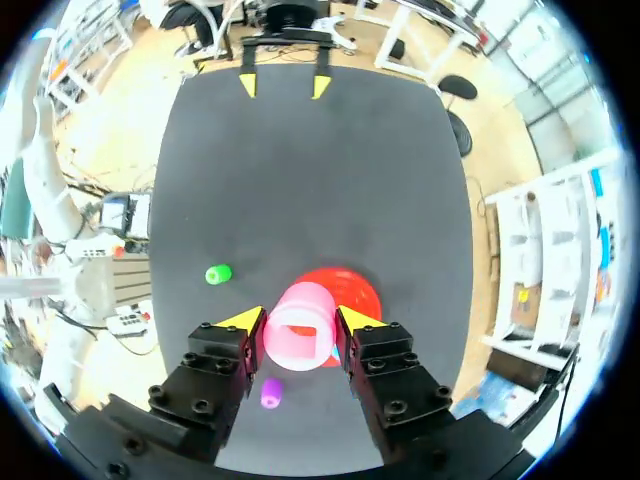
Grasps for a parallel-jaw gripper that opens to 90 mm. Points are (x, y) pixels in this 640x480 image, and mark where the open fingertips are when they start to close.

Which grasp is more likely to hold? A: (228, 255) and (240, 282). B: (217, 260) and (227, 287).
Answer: B

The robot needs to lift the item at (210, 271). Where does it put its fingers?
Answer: [[217, 260], [224, 287]]

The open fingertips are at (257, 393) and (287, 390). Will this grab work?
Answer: Yes

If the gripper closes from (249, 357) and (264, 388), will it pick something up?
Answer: No

